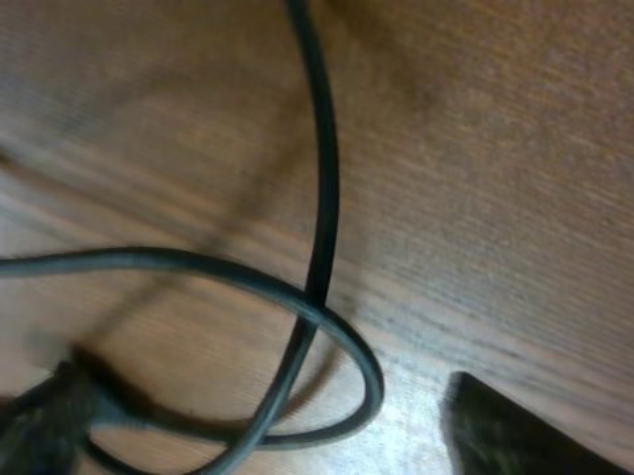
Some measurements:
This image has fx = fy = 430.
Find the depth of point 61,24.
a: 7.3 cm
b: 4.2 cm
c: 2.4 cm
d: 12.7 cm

d

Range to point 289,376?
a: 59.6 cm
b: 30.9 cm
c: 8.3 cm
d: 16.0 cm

d

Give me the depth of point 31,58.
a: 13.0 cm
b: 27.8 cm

a

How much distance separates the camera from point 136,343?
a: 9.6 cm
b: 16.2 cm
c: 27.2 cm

b

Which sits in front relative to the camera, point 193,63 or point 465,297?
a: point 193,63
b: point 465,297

a

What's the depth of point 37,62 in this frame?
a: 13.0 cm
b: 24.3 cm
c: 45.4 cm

a

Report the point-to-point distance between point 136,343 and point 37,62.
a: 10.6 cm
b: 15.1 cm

a

